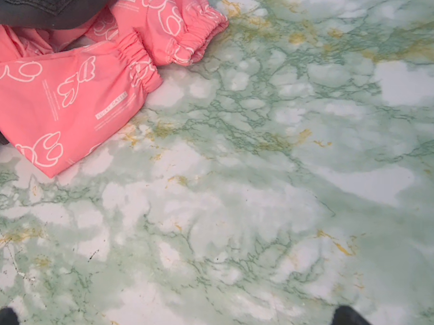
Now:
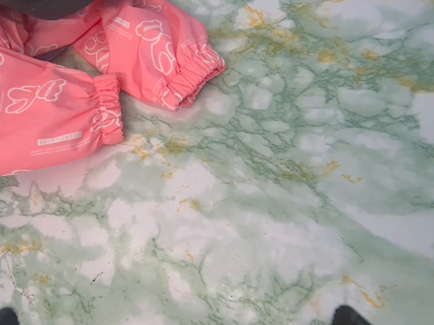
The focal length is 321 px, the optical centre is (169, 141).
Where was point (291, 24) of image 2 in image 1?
[264, 12]
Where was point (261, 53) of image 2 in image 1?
[238, 40]
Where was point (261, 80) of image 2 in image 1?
[239, 64]
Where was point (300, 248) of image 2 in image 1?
[278, 209]
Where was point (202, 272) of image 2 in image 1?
[190, 240]
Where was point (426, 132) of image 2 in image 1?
[387, 96]
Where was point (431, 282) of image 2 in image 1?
[396, 228]
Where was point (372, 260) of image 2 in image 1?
[343, 213]
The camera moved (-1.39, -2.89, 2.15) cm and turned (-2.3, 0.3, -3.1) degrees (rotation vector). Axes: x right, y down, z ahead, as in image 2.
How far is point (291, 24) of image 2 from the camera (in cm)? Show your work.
Same point in image 1: (264, 12)
Lens distortion: small, but non-square pixels can throw off triangulation
Depth by eye ≈ 31.9 cm
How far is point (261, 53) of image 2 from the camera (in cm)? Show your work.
Same point in image 1: (238, 40)
Lens distortion: small, but non-square pixels can throw off triangulation
Depth by eye ≈ 31.8 cm
